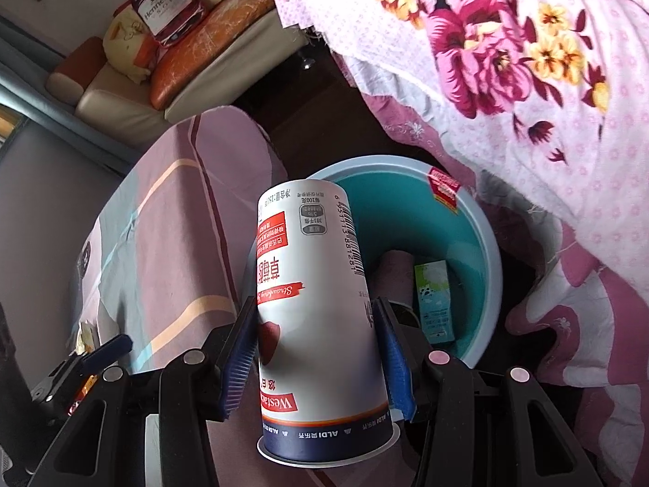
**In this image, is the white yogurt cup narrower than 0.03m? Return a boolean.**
false

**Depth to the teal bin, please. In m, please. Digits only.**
0.187

